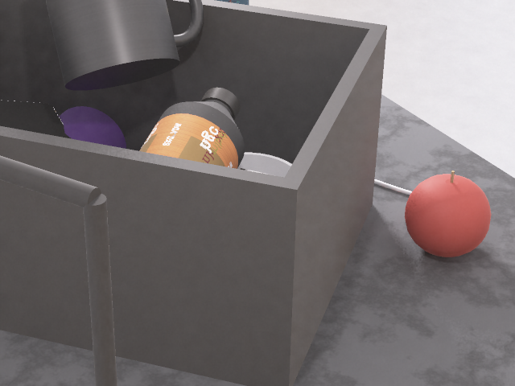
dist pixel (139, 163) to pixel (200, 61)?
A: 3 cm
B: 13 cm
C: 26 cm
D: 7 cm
C
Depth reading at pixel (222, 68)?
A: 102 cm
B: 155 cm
A
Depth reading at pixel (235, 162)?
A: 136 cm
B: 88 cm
B
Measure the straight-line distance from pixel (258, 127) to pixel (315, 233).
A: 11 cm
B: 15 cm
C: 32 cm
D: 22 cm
D
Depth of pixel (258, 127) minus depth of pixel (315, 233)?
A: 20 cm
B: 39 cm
A
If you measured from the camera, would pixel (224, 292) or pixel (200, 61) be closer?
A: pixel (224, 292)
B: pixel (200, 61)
A
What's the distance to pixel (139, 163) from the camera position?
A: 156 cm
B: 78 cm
B
